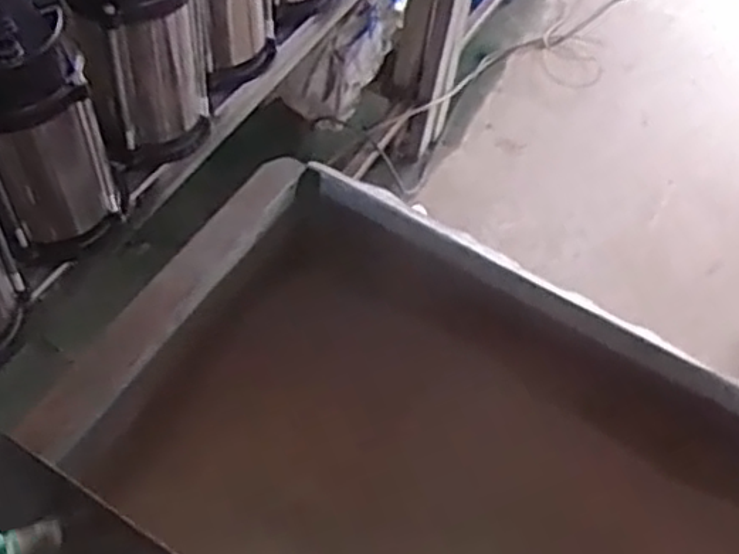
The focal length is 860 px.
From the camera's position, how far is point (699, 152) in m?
2.088

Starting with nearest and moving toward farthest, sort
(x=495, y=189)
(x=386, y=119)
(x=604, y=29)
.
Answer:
(x=386, y=119) → (x=495, y=189) → (x=604, y=29)

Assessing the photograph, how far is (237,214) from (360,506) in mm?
351

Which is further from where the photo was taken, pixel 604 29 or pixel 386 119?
pixel 604 29

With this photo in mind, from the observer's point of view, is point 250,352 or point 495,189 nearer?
point 250,352

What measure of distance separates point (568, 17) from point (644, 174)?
0.516 metres

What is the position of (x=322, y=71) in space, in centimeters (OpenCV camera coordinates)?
(-9.8, -43.0, 178.4)

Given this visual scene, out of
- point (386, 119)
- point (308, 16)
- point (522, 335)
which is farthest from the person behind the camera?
point (386, 119)

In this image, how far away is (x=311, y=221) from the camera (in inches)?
38.15

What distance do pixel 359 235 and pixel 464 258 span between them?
120 millimetres

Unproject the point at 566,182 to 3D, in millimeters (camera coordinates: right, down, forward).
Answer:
(462, -224, 2041)

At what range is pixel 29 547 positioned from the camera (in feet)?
1.831

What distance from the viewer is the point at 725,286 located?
186.4 cm

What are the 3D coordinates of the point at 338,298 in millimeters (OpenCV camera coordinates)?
(-36, 24, 989)

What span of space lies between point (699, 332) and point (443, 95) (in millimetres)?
727

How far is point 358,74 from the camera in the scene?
179.7 cm

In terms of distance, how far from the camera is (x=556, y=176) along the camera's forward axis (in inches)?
80.30

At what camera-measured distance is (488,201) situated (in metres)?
2.001

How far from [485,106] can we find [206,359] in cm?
128.7

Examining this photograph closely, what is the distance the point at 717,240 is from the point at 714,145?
0.283m

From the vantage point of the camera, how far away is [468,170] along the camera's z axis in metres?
2.021

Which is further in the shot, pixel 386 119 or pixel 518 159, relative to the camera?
pixel 518 159

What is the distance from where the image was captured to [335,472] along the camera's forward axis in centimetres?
98.6
